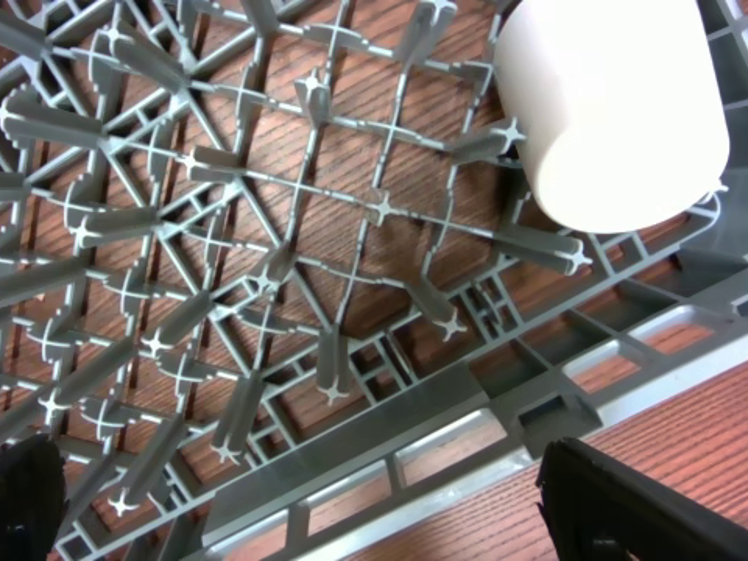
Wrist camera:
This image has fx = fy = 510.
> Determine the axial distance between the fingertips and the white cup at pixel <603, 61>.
around 0.109m
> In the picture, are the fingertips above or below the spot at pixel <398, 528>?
above
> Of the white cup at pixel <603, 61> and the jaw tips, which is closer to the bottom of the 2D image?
the jaw tips
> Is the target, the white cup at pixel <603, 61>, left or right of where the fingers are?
right
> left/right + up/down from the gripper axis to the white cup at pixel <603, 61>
0.099m to the right, then 0.068m up
